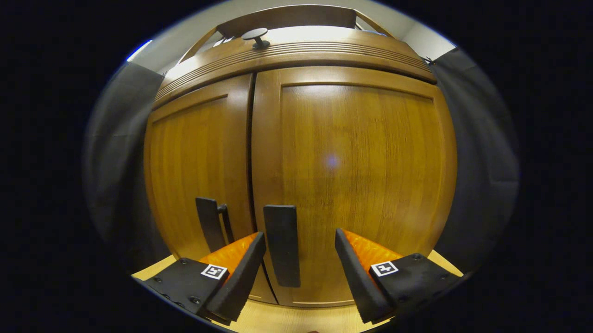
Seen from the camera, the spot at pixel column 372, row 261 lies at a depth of 7.5 centimeters.
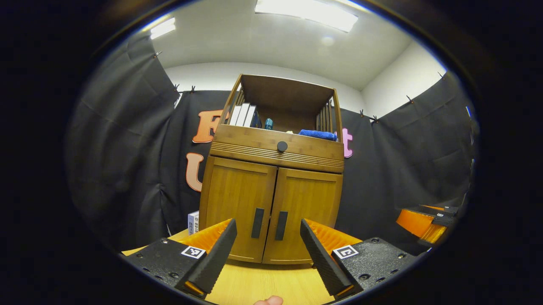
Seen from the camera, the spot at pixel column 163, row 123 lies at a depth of 89.0 centimeters.
